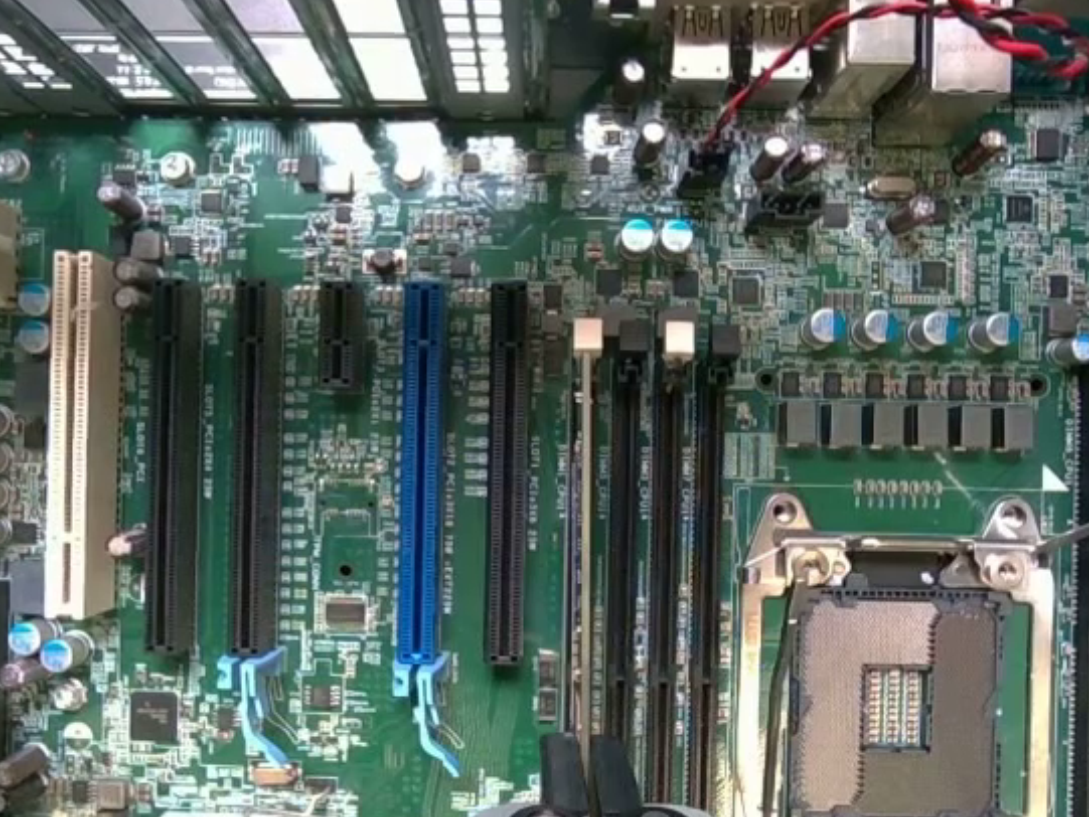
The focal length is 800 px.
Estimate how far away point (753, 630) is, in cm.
19.3
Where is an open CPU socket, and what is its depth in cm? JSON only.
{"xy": [894, 709], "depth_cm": 19.2}
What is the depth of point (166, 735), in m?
0.20
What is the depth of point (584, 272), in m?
0.20
